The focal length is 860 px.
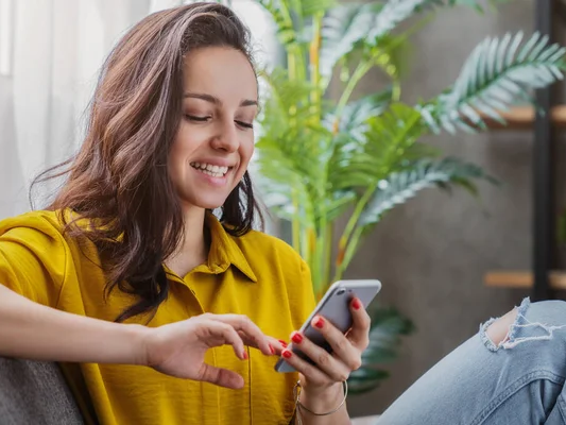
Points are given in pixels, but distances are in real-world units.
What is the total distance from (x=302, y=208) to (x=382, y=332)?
447 millimetres

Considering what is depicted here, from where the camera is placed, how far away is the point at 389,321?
8.69 feet

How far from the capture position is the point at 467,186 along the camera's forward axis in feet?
8.59

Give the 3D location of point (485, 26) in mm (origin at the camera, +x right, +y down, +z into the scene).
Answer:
(731, -672, 3110)

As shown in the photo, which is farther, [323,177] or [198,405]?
[323,177]

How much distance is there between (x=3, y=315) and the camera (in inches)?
37.4

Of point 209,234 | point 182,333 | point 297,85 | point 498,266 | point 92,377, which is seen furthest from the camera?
point 498,266

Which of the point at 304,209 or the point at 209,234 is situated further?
the point at 304,209

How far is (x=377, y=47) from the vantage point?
8.69 feet

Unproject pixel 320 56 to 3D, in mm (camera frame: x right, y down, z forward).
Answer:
(113, -472, 2616)

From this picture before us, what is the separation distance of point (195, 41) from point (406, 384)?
7.25 feet

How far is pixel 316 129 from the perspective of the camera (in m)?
2.36

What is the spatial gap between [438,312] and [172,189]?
2124 mm

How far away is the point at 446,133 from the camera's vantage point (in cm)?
313

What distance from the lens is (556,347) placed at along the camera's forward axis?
1201 millimetres

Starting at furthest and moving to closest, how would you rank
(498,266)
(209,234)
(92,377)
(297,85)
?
(498,266) → (297,85) → (209,234) → (92,377)

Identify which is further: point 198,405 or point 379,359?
point 379,359

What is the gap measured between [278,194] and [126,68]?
1.35m

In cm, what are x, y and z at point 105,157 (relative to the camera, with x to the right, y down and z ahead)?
(-25, -8, 123)

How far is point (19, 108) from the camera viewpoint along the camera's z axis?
5.32ft

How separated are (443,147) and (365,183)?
0.79 m

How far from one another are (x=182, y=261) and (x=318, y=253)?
1276mm

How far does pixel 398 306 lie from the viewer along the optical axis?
3183 mm
